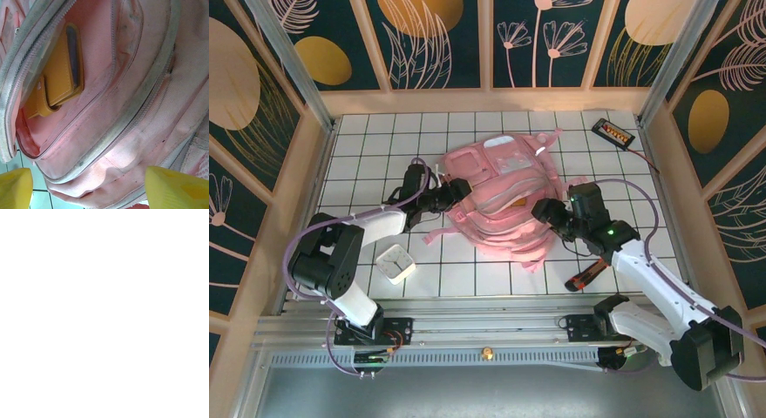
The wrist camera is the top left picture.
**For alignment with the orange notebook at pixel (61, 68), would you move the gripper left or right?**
left

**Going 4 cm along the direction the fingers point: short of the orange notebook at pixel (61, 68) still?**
yes

